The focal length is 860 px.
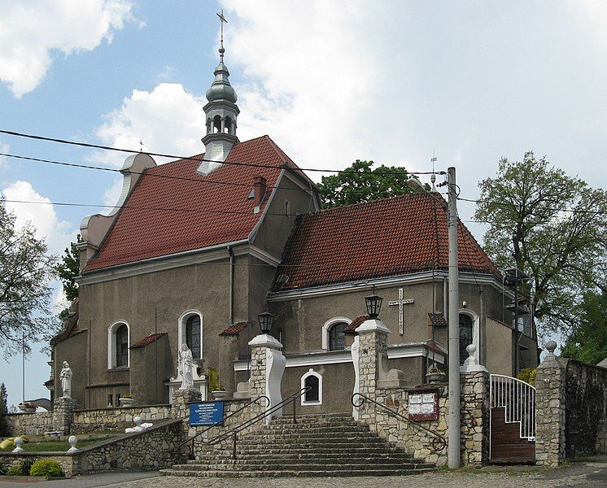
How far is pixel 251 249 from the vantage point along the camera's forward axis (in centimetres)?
3272

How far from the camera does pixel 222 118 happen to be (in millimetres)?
40906

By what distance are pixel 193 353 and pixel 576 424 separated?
17.0 metres

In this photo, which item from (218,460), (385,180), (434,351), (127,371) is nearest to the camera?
(218,460)

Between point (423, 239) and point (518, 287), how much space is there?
19.0 ft

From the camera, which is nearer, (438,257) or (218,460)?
(218,460)

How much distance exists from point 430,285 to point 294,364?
538 cm

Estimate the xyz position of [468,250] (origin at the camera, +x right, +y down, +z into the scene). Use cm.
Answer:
(596, 25, 3120)

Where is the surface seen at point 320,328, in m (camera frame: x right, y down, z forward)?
(0.62, 3.12, 31.97)

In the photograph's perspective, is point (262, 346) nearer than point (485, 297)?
Yes

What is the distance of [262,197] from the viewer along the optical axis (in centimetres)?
3438

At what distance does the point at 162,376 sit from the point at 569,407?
17.9 metres

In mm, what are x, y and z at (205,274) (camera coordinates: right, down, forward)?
(-3820, 1189, 33625)

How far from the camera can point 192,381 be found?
26797mm

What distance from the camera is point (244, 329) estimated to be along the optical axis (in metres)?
31.4

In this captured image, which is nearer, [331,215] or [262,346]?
[262,346]

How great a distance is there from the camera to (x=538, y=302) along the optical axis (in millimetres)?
38531

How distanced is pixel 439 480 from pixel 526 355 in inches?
634

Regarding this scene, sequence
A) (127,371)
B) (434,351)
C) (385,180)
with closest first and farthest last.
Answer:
(434,351) < (127,371) < (385,180)

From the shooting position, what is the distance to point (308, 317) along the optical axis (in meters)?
32.3

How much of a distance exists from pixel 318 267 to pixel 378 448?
12.7m

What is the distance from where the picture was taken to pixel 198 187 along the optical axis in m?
37.7

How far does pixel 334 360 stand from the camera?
2827cm
